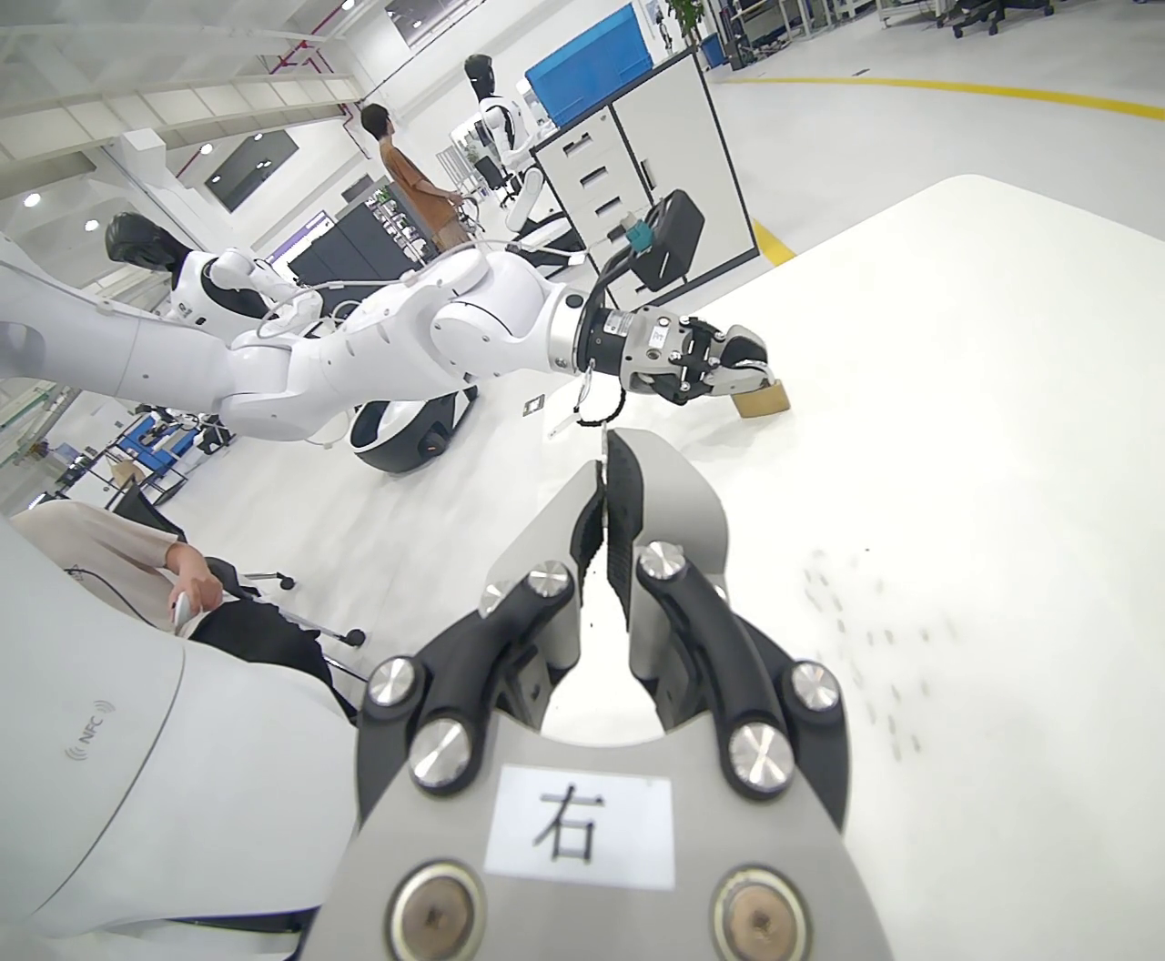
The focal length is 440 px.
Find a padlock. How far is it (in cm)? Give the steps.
Position in the image: (764, 396)
Opposite edges: (737, 410), (785, 394)
Size in pixels = √((785 - 737)² + (410 - 394)²) = 51 px
Actual size ≈ 4.2 cm
Depth = focal length × actual size / size in pixels = 440 × 4.2 / 51 = 36.2 cm
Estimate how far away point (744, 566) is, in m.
0.307
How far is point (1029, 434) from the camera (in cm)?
25.8
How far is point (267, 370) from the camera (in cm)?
45.4
